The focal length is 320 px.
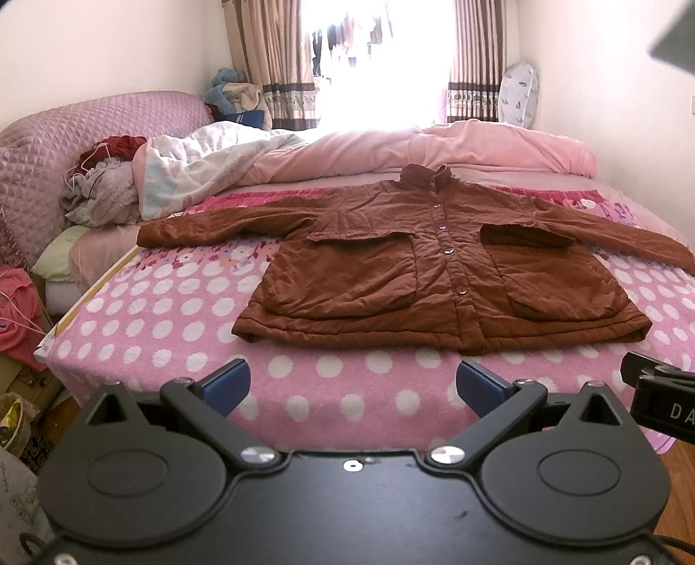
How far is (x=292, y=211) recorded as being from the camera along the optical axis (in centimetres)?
64.5

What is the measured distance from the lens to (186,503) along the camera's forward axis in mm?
41

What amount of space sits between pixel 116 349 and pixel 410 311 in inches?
16.74

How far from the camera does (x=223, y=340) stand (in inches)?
15.73

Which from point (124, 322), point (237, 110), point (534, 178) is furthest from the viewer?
point (237, 110)

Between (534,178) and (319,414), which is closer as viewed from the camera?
(319,414)

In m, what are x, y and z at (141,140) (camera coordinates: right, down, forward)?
(-0.926, -0.602, 1.058)

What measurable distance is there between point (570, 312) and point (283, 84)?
2.606m

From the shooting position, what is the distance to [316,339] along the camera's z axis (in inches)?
14.69

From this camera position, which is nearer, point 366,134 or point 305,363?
point 305,363

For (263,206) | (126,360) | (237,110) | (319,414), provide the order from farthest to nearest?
(237,110) → (263,206) → (126,360) → (319,414)

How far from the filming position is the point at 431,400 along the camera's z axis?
0.310 meters

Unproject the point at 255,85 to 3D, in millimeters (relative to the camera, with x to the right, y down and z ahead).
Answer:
(-866, -1633, 2250)

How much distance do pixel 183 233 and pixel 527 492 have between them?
0.742m

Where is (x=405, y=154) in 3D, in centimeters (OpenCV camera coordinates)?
(15.8, -43.5, 104.9)

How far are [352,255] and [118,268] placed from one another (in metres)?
0.555

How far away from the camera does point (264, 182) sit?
1.016 meters

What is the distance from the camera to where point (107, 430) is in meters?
0.054

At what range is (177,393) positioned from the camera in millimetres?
83

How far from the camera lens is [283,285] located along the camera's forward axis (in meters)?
0.453

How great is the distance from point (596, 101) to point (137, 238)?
235.6cm

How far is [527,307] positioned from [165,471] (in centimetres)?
40.8

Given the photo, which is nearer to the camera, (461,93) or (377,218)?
(377,218)
